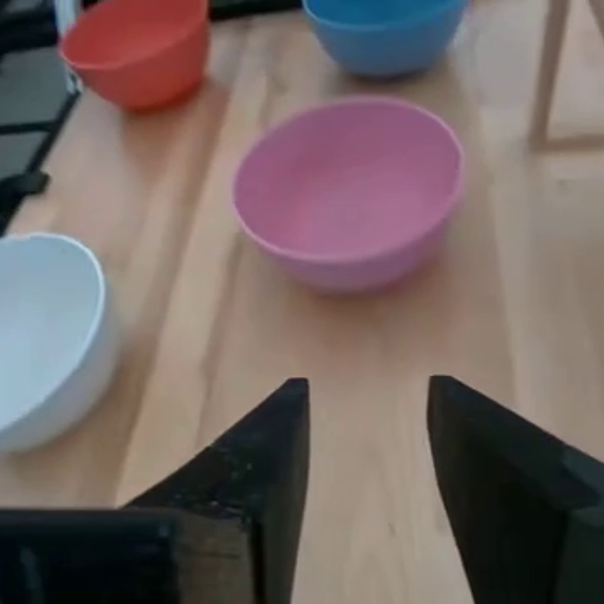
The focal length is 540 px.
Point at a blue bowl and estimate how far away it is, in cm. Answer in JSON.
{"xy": [385, 36], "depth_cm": 43.5}
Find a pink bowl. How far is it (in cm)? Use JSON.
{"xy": [348, 187], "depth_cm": 41.1}
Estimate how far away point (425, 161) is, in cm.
37.0
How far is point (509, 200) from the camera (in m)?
0.40
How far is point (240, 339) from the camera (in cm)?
37.0
